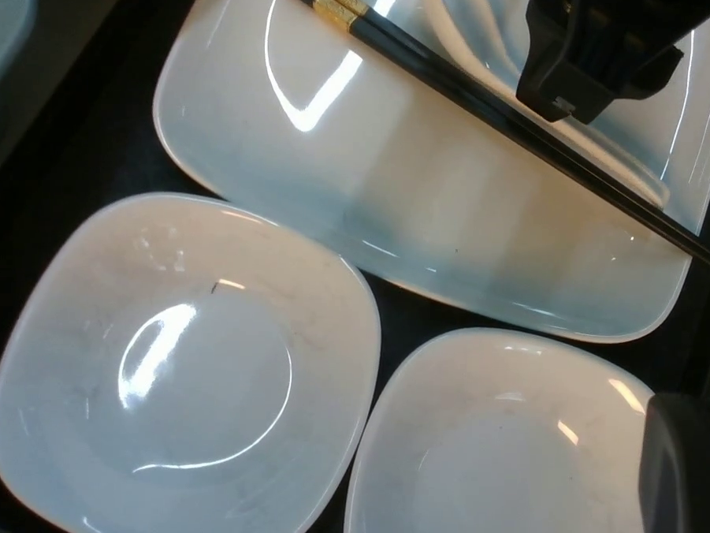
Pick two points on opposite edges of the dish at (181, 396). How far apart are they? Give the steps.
Actual size ≈ 12.4 cm
Opposite edges: (18, 321), (356, 443)
Apparent size = sqrt((356 - 18)^2 + (443 - 321)^2) = 359 px
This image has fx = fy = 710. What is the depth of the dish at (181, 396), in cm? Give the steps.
Depth = focal length * actual size / apparent size = 710 * 12.4 / 359 = 24.5 cm
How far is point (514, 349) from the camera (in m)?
0.278
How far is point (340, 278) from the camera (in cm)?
27.2
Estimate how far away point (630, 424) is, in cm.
28.1
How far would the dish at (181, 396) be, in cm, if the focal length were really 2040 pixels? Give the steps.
Depth = focal length * actual size / apparent size = 2040 * 12.4 / 359 = 70.5 cm
